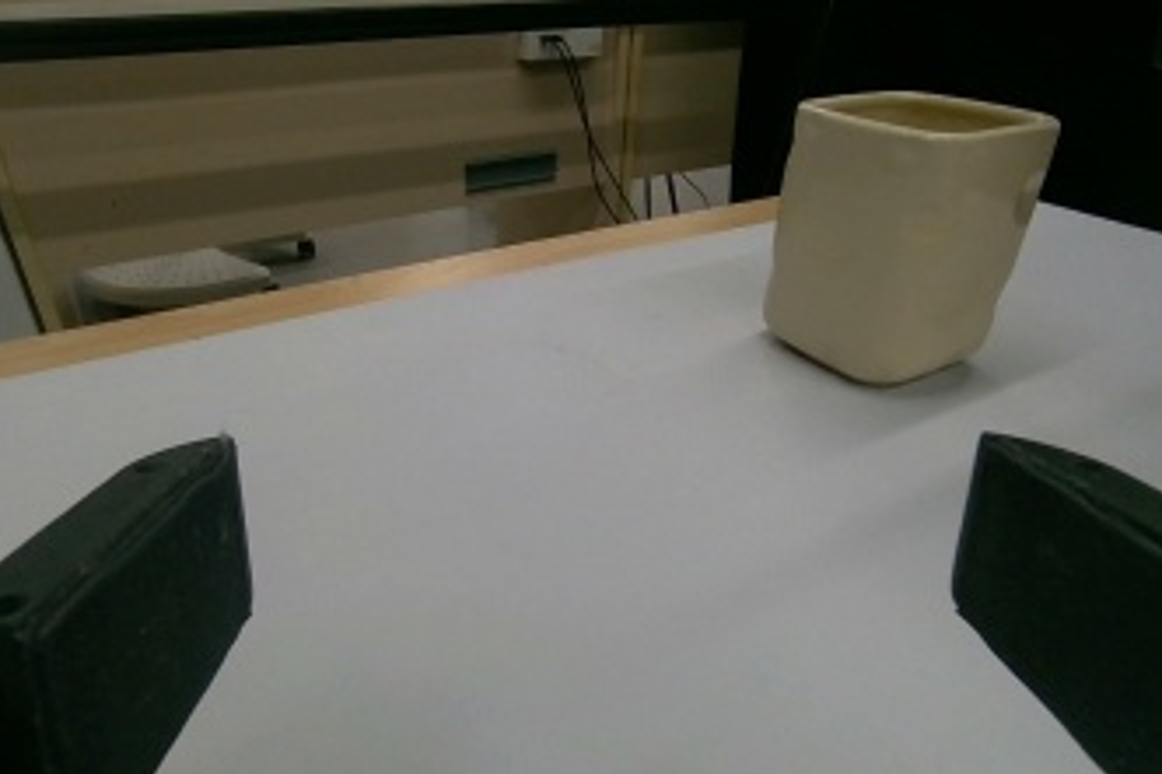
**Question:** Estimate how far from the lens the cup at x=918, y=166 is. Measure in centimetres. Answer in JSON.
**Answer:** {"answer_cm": 27.8}

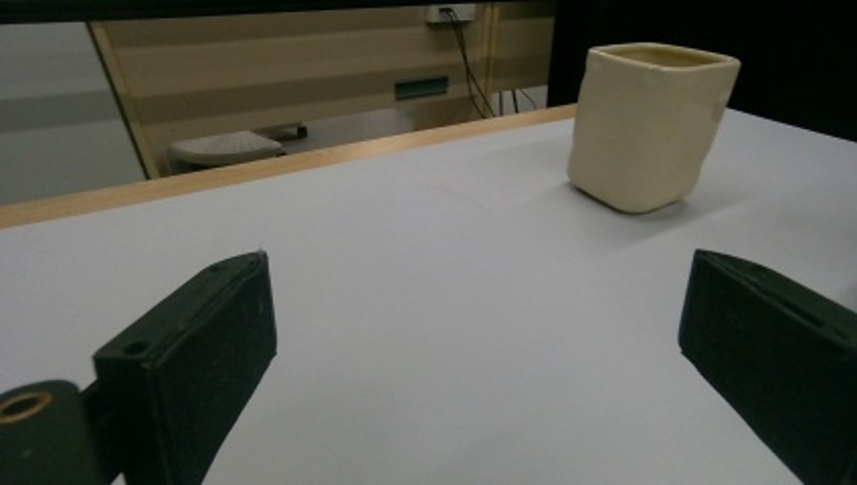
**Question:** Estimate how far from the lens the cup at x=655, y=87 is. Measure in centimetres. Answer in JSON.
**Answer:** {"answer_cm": 27.8}

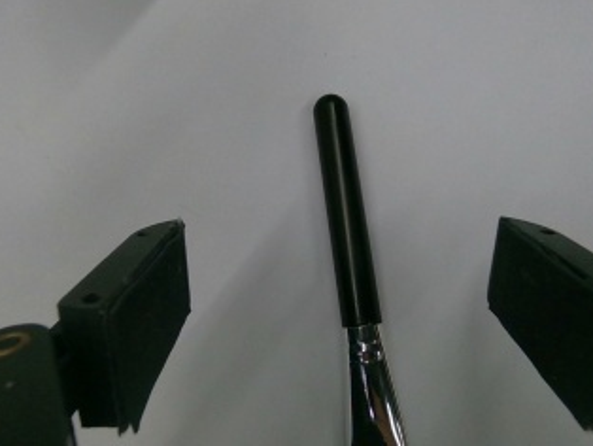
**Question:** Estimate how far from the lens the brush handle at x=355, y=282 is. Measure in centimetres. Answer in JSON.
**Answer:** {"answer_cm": 12.1}

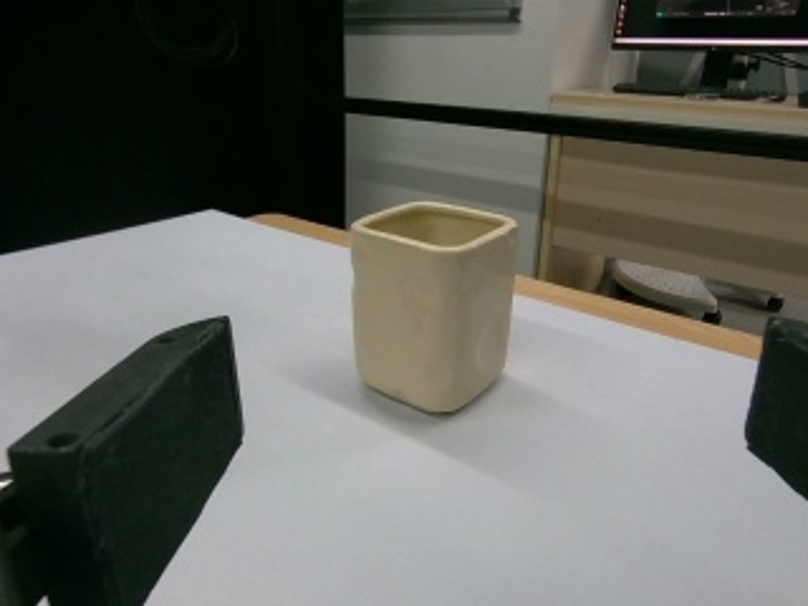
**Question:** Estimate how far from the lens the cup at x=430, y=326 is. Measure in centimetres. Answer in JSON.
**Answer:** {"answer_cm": 29.5}

